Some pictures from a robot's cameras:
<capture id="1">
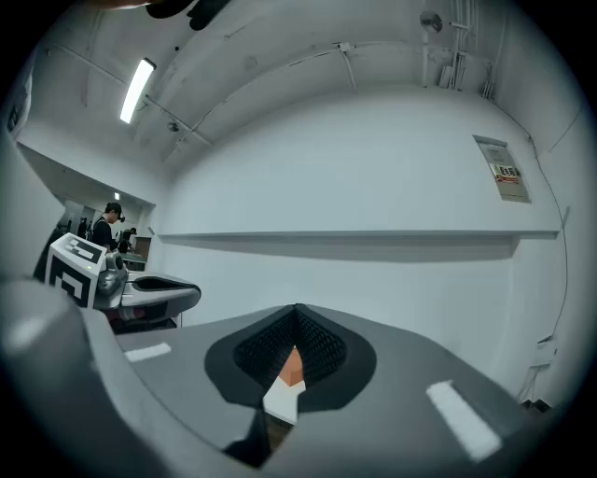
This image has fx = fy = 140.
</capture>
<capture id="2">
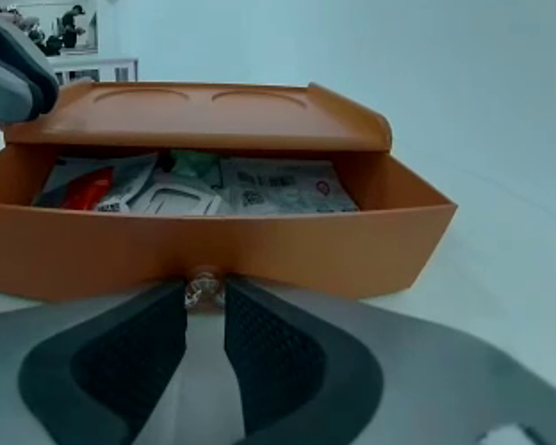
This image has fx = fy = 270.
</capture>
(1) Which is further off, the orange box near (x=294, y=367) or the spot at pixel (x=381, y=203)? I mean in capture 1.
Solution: The spot at pixel (x=381, y=203)
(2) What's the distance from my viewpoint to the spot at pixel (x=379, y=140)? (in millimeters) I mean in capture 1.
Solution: 759 mm
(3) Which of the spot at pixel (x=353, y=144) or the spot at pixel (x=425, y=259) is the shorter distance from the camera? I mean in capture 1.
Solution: The spot at pixel (x=425, y=259)
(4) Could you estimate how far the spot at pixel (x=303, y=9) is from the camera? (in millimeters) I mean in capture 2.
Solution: 432 mm
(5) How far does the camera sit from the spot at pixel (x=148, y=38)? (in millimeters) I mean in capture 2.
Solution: 1270 mm
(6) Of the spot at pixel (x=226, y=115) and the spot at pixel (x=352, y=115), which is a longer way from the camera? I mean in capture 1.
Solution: The spot at pixel (x=226, y=115)
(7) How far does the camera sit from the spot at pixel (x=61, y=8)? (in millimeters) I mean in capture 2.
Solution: 2853 mm
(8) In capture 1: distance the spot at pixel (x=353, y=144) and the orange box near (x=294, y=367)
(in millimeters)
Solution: 1331 mm
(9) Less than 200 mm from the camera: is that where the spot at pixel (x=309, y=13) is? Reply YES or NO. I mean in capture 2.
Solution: NO
